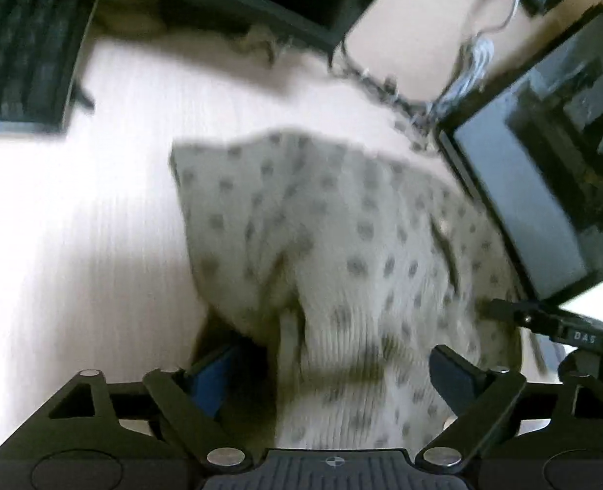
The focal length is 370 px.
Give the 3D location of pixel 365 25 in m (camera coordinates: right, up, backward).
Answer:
(0.086, 0.319, -0.462)

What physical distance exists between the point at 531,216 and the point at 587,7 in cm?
45.0

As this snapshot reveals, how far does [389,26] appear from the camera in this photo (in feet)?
1.54

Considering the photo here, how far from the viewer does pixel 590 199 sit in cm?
39.4

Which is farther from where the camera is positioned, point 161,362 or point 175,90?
point 175,90

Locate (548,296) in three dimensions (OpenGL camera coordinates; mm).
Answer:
(329, -66, -413)

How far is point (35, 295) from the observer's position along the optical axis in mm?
149

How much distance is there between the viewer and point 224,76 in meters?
0.34

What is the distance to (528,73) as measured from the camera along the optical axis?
0.47 m

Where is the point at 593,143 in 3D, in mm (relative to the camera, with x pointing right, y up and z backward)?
(418, 157, -398)

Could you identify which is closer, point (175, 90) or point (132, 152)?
point (132, 152)

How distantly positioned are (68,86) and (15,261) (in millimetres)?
119

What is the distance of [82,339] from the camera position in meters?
0.15

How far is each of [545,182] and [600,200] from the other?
91mm

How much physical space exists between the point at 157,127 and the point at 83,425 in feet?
0.78

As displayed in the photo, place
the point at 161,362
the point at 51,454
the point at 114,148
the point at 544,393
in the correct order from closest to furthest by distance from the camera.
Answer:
1. the point at 51,454
2. the point at 544,393
3. the point at 161,362
4. the point at 114,148

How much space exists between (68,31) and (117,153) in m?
0.10

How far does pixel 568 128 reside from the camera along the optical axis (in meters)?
0.43

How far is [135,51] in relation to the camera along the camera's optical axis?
0.930 feet

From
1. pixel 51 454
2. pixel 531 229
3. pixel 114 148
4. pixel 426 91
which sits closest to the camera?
pixel 51 454

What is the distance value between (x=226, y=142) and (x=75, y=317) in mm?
181

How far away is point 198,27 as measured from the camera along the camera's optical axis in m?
0.36

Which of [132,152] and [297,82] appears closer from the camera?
[132,152]
